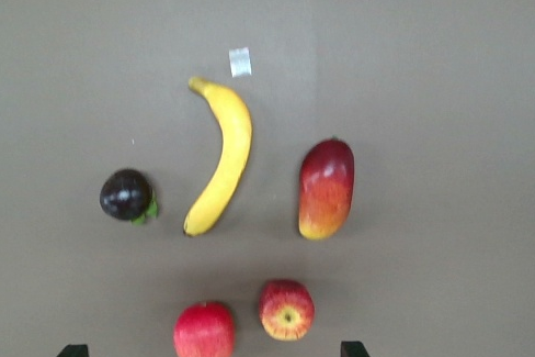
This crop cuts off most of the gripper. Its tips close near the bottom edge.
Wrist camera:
What's the depth of the banana in this frame, in centimetres?

Roughly 48.9 cm from the viewpoint.

fingertips—the apple seen at (286,307) distance, in centimetres?

About 34.1 cm from the apple seen at (286,307).

Tell me the gap between the fingertips and the small white tag. Report lengths in centimetres.

Approximately 41.2 cm.

left/right + up/down from the gripper axis to the red oblong fruit seen at (327,164)
Report lengths in centimetres.

10.2 cm right and 6.5 cm up should do it.

Along the approach direction, how far must the gripper still advance to reach the red oblong fruit seen at (327,164), in centimetres?

31.9 cm along the approach axis.

in the cam frame, jaws up or down toward the banana

Up, in the camera frame.

